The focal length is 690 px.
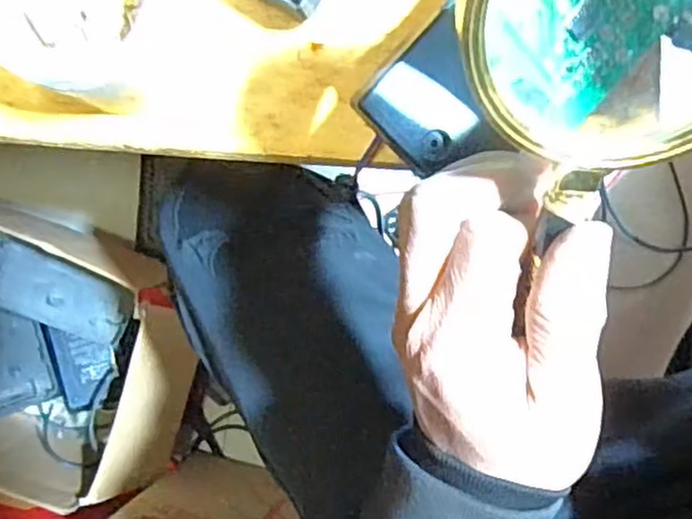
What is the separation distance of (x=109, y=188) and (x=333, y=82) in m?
0.674

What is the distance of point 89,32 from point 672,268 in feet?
2.329

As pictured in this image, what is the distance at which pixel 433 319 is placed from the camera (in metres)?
0.239

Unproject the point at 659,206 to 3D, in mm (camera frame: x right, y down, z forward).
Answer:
(370, -62, 822)

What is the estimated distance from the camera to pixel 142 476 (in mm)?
766

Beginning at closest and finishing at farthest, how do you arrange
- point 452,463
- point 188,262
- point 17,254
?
point 452,463, point 188,262, point 17,254

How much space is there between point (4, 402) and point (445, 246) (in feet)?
2.350

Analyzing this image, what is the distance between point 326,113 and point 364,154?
2.7 centimetres

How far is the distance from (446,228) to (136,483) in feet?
2.099

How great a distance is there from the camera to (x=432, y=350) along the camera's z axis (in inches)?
9.37

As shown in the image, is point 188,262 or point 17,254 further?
point 17,254

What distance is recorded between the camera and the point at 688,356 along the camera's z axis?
628 mm

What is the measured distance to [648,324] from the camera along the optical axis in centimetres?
82.6

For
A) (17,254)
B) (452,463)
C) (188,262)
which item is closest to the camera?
(452,463)

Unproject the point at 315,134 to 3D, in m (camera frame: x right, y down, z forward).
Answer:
(-0.014, -0.059, 0.328)

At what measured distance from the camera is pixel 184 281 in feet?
1.587

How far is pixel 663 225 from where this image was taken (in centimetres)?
82.0

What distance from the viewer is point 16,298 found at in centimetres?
80.8

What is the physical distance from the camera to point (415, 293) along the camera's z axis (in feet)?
0.805

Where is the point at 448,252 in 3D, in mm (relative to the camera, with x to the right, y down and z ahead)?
(35, -2, 240)

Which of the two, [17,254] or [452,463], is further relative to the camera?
[17,254]

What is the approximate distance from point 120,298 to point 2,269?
0.461 ft
